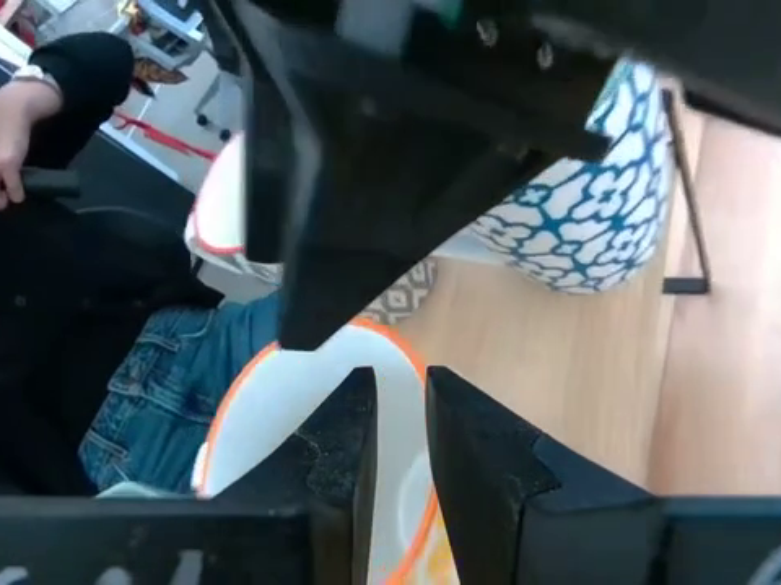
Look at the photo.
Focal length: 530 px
How far are you from the blue-patterned mug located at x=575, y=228? Measure from the fingertips. Reply in plain English. Answer: 10.3 centimeters away.
